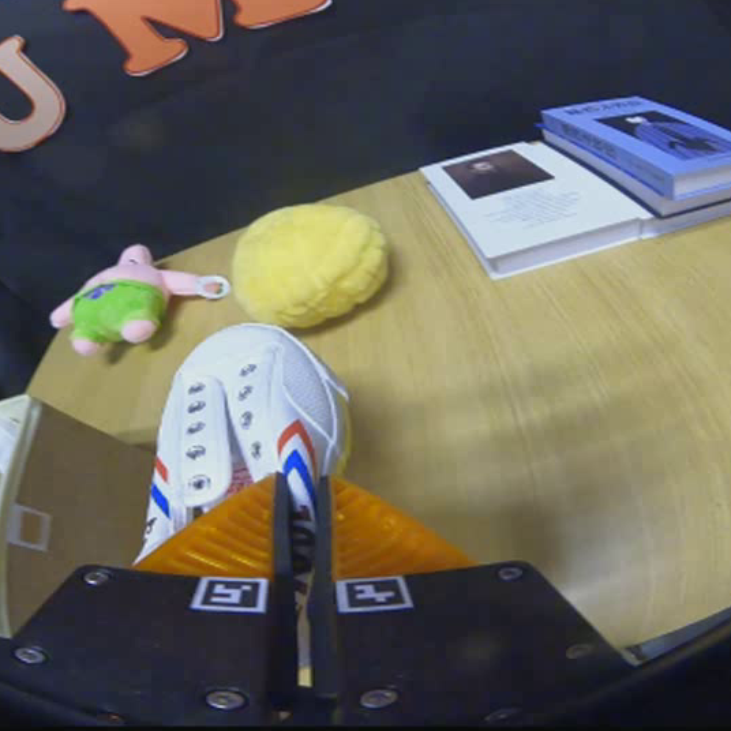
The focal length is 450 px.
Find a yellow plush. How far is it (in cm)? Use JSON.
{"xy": [314, 252], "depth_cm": 38.8}
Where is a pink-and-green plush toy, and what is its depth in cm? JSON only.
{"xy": [113, 311], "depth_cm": 50.5}
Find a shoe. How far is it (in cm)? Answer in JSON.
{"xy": [247, 437], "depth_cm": 16.2}
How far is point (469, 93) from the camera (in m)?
0.524
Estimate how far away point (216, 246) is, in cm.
72.1
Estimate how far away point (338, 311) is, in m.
0.410
